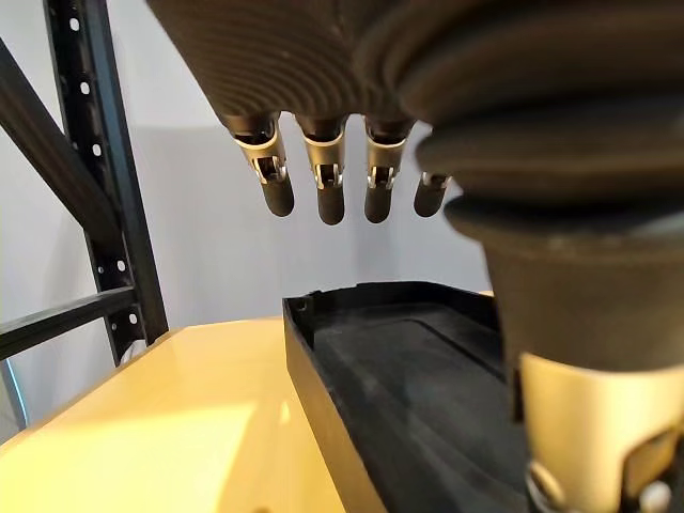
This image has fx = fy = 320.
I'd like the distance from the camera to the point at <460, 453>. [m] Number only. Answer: 0.162
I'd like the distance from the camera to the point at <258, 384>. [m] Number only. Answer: 0.242
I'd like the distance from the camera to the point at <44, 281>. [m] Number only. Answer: 0.598
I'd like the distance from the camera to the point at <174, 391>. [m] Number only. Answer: 0.242
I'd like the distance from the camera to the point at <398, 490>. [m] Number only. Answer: 0.141
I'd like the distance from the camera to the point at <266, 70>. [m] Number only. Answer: 0.068
